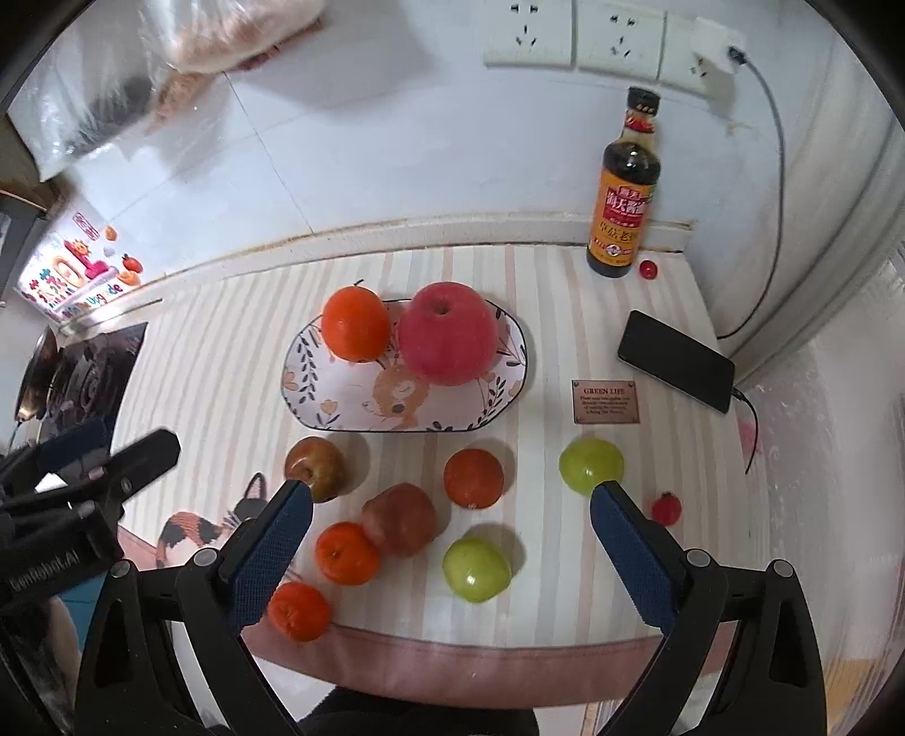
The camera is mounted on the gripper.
What's the camera depth reading for the patterned plate?
Options: 135.6 centimeters | 38.1 centimeters | 58.2 centimeters | 88.8 centimeters
Answer:
38.1 centimeters
Of the green apple near (475,570) and the red apple near (447,328), which is a longer way from the camera?
Options: the red apple | the green apple
Answer:
the red apple
Give me the width of the red apple near (447,328), please.
Options: 3.0 centimeters | 9.4 centimeters | 16.6 centimeters | 5.3 centimeters
Answer:
9.4 centimeters
Estimate depth: the sauce bottle.
Options: 26.9 centimeters | 114.0 centimeters | 13.0 centimeters | 55.3 centimeters
Answer:
26.9 centimeters
